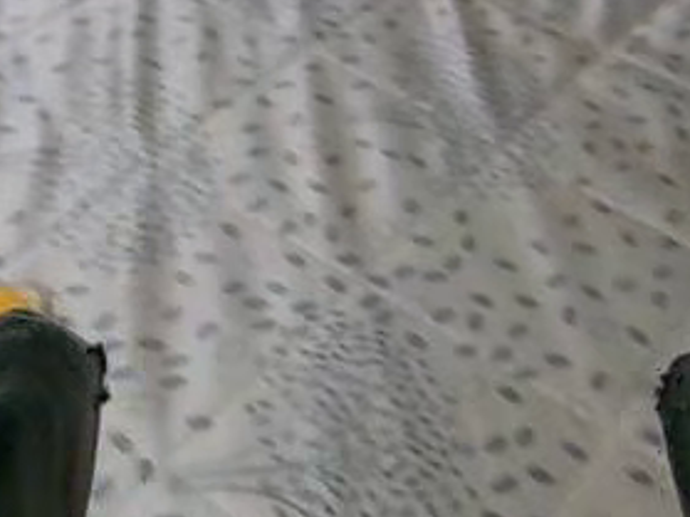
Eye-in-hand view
Query: How long would a straight line from the surface at (157, 488) to the surface at (602, 500) be? Reply in plain English.
Result: The 3D distance between the surface at (157, 488) and the surface at (602, 500) comes to 13.4 centimeters.
Query: depth check: the surface at (636, 251) beyond the surface at (157, 488)?
Result: Yes.
Query: From the camera, how far is the surface at (644, 68)? Reply in plain English.
Result: Measured from the camera, the surface at (644, 68) is 47.7 centimeters away.
Query: Work out which of the surface at (602, 500) and the surface at (169, 199) is closer to the camera. Reply in plain English.
Result: Comparing the surface at (602, 500) with the surface at (169, 199), the nearer to the camera is the surface at (602, 500).
Query: How far is the surface at (414, 406) from me, looking through this camera? Reply in plain English.
Result: In this image, the depth of the surface at (414, 406) is roughly 32.0 centimeters.
Query: Depth reading at the surface at (406, 310)? Reply in plain English.
Result: The range from the camera to the surface at (406, 310) is 35.0 centimeters.
Query: If I drew a straight line from the surface at (644, 68) to the surface at (406, 310), how long would it be? Reply in plain English.
Result: The straight-line distance between the surface at (644, 68) and the surface at (406, 310) is 20.2 centimeters.
